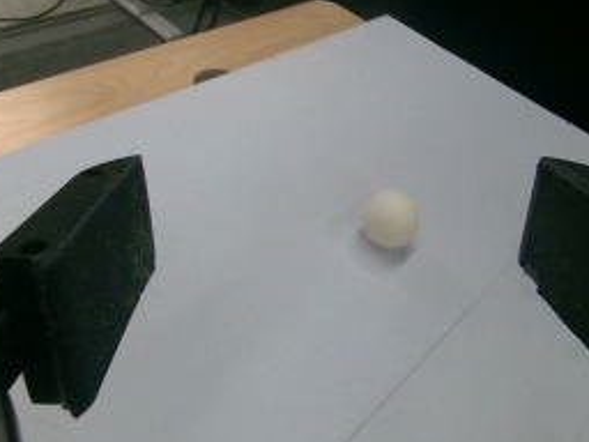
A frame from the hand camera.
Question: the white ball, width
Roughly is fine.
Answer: about 37 millimeters

